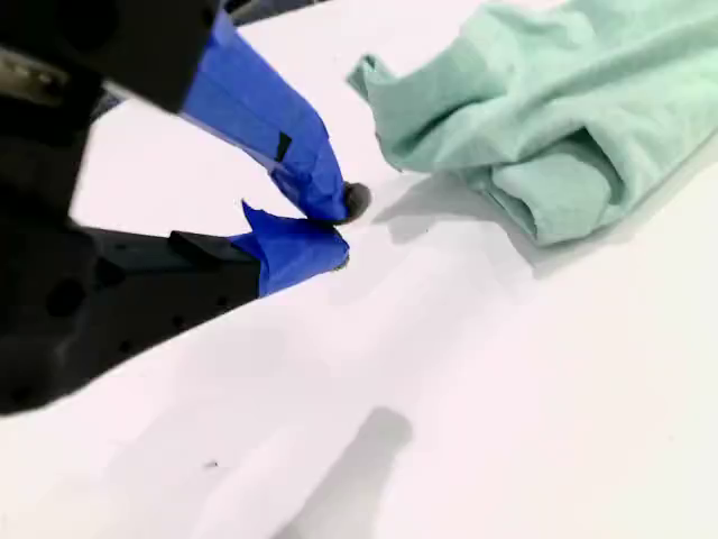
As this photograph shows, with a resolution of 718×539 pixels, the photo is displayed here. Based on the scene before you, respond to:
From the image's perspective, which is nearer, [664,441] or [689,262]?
[664,441]

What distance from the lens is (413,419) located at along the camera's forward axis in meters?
0.139

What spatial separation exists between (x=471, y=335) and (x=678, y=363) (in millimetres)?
61

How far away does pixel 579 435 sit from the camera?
115mm

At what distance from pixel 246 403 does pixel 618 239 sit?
0.157 meters

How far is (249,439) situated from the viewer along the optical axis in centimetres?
15.8

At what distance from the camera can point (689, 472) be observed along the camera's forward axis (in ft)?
0.325

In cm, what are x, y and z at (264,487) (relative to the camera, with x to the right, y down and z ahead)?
(-3.1, 6.7, 13.9)

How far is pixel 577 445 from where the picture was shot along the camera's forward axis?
0.113 meters

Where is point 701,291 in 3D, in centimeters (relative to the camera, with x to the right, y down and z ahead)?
(10.5, 0.5, 13.5)

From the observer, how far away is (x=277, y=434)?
155 mm

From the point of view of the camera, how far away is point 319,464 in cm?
13.9

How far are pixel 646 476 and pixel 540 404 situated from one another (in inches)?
1.20

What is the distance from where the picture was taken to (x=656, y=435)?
0.108 m

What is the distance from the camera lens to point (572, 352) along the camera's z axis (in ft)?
0.447

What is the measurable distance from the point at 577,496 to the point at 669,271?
8.6 cm

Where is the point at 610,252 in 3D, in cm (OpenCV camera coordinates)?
(9.3, -0.9, 16.4)

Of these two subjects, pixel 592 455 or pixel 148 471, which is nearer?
pixel 592 455

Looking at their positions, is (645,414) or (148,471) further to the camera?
(148,471)

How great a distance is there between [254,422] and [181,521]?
38mm
